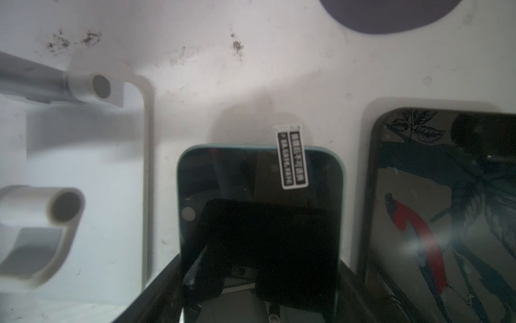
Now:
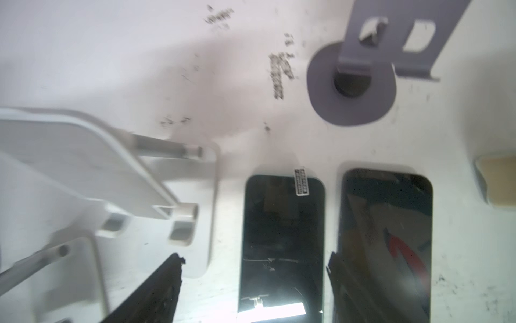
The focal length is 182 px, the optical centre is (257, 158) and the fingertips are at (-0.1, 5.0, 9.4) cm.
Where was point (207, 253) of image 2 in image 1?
[143, 264]
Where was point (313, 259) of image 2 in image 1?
[321, 283]
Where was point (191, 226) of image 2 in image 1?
[52, 238]
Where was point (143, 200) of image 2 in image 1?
out of view
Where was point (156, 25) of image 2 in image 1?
out of view
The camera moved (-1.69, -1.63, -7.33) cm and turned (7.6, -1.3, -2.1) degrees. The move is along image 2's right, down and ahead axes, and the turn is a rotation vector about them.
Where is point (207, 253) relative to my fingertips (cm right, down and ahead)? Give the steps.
Same point in image 1: (143, 264)
Lens distortion: small
Corrected for the turn = (143, 264) rotated by (-7.6, 1.3, 2.1) degrees = (134, 293)
Parallax in x = 134 - 207 = -73 px
Pixels from centre = 134 - 257 = -123 px
Depth = (focal length × move right - pixels from centre × move ahead) / parallax = (182 × (-1.69) - (-123) × (-7.33)) / (-73) = (-307.58 - 901.59) / (-73) = -1209.17 / (-73) = 16.6 cm
Right of the camera ≈ -4.5 cm
Down from the camera ≈ 8.1 cm
Offset = (right, down, depth) - fingertips = (-4.5, 8.1, 16.6) - (-0.1, 5.0, 9.4) = (-4.4, 3.1, 7.2) cm
Between the fingers? no
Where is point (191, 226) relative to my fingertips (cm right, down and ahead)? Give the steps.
Same point in image 1: (52, 238)
Lens distortion: small
Corrected for the turn = (52, 238) rotated by (-7.6, 1.3, 2.1) degrees = (45, 258)
Parallax in x = 45 - 191 = -146 px
Pixels from centre = 45 - 257 = -212 px
Depth = (focal length × move right - pixels from centre × move ahead) / parallax = (182 × (-1.69) - (-212) × (-7.33)) / (-146) = (-307.58 - 1553.96) / (-146) = -1861.54 / (-146) = 12.8 cm
Right of the camera ≈ -4.6 cm
Down from the camera ≈ 4.4 cm
Offset = (right, down, depth) - fingertips = (-4.6, 4.4, 12.8) - (-0.1, 5.0, 9.4) = (-4.5, -0.6, 3.4) cm
Between the fingers? no
